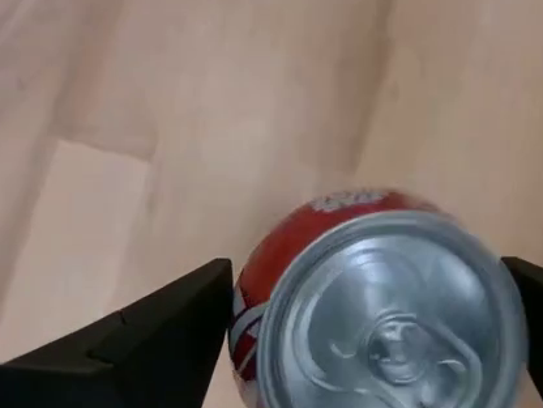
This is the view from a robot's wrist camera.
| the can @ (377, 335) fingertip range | 2.7 centimeters. |
